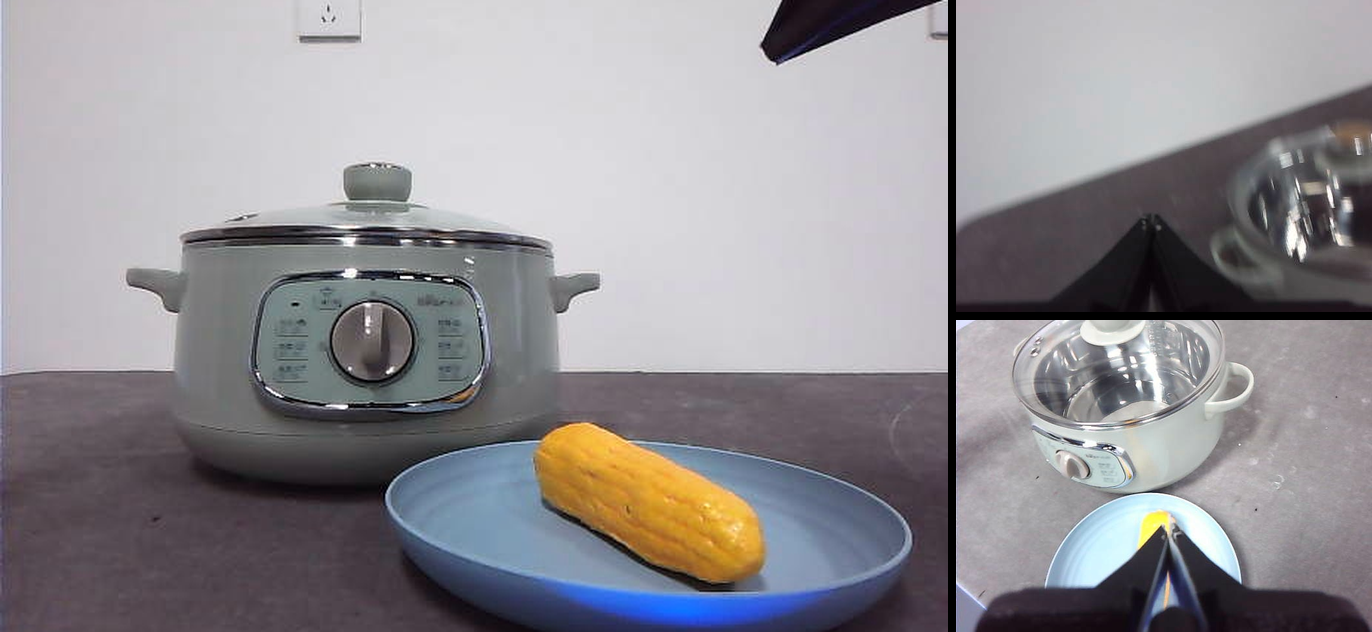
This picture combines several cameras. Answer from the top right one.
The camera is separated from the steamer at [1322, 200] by 18.7 inches.
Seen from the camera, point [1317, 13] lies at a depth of 33.2 inches.
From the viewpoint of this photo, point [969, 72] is 27.7 inches away.
